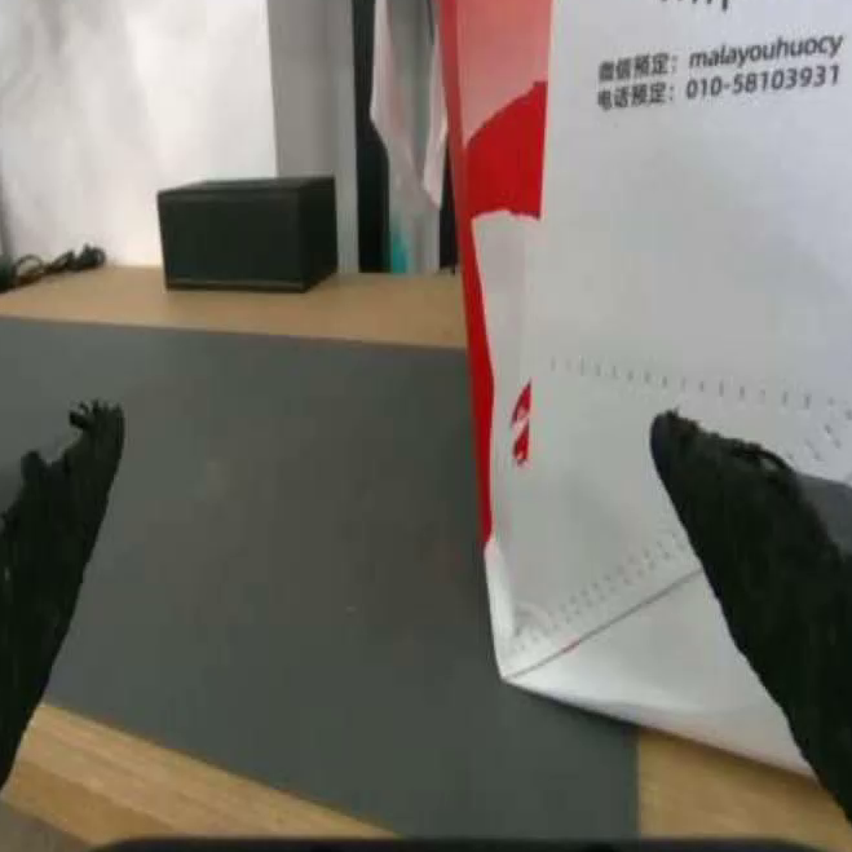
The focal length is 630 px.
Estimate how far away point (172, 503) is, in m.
0.38
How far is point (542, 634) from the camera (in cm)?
23.6
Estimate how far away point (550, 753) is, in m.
0.22
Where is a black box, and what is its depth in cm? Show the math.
Pixel: (247, 233)
Edges: (160, 239), (336, 232)
Span in pixels = √((336 − 160)² + (239 − 232)²) = 176 px
True span ≈ 22.9 cm
Depth = focal length × true span ÷ span in pixels = 630 × 22.9 ÷ 176 = 82.0 cm
